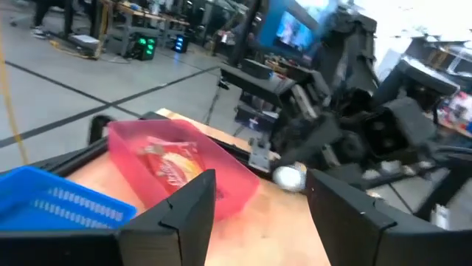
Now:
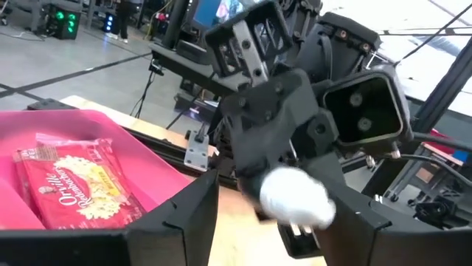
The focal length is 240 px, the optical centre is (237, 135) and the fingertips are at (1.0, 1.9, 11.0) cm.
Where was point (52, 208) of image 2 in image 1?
[165, 186]
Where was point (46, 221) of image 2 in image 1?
[163, 193]
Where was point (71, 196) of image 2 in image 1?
[174, 179]
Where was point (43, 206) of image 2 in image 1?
[161, 184]
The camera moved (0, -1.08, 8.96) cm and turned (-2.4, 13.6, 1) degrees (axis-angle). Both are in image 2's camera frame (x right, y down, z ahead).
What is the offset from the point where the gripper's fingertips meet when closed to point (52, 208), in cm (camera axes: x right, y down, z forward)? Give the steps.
Match in image 1: (165, 186)
Lens distortion: small
Corrected for the turn = (165, 186) rotated by (2.4, -13.6, -1) degrees = (99, 182)
Shift in x = 99 - 52 = 47 px
Pixels from centre = 99 - 237 = -138 px
Depth = (focal length × move right - pixels from centre × move ahead) / shift = (240 × 0 - (-138) × 8.96) / 47 = (0 - (-1236.48)) / 47 = 1236.48 / 47 = 26.3 cm
Right of the camera ≈ -20.6 cm
Down from the camera ≈ 8.2 cm
Offset = (right, down, depth) - fingertips = (-20.6, 8.2, 26.3) - (1.0, 1.9, 11.0) = (-21.6, 6.3, 15.3) cm
Would closing now pinch that exact spot? no
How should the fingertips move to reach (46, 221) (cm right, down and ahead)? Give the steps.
Match in image 1: (163, 193)
Lens distortion: small
Corrected for the turn = (163, 193) rotated by (2.4, -13.6, -1) degrees = (97, 190)
Shift in x = 97 - 46 = 51 px
Pixels from centre = 97 - 237 = -140 px
Depth = (focal length × move right - pixels from centre × move ahead) / shift = (240 × 0 - (-140) × 8.96) / 51 = (0 - (-1254.4)) / 51 = 1254.4 / 51 = 24.6 cm
Right of the camera ≈ -19.9 cm
Down from the camera ≈ 8.9 cm
Offset = (right, down, depth) - fingertips = (-19.9, 8.9, 24.6) - (1.0, 1.9, 11.0) = (-20.9, 7.0, 13.6) cm
Would closing now pinch that exact spot? no
